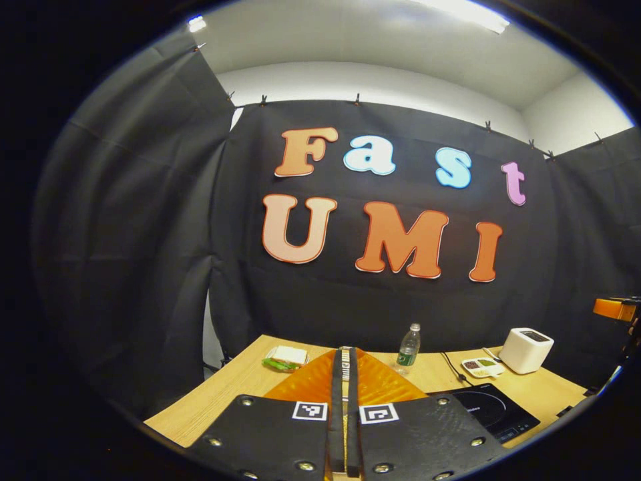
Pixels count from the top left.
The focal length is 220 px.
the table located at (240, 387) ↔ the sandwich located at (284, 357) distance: 189mm.
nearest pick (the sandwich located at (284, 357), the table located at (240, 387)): The table.
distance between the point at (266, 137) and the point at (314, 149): 289mm.
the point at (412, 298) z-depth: 779mm.
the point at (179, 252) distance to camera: 770mm.
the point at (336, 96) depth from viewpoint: 1014mm.
